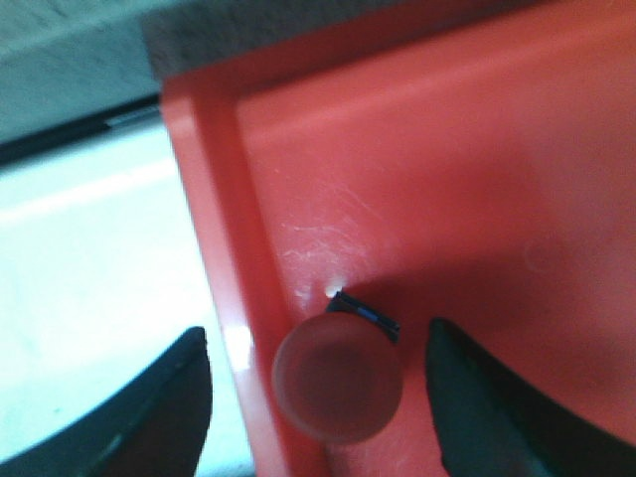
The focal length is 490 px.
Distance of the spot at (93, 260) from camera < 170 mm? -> No.
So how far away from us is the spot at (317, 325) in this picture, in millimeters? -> I'd say 142 mm.
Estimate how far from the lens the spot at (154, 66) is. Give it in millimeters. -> Its depth is about 171 mm.
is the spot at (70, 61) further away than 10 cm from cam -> Yes.
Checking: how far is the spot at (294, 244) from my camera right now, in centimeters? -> It's about 21.7 cm away.
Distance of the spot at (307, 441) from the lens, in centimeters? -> It's roughly 19.9 cm from the lens.
